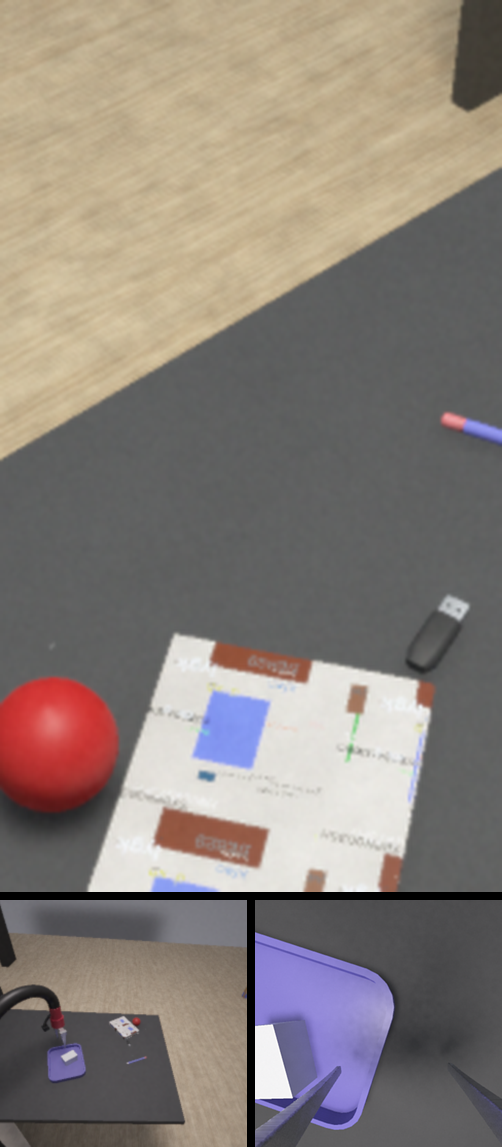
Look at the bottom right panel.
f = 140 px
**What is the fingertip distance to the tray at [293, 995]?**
About 13.4 centimetres.

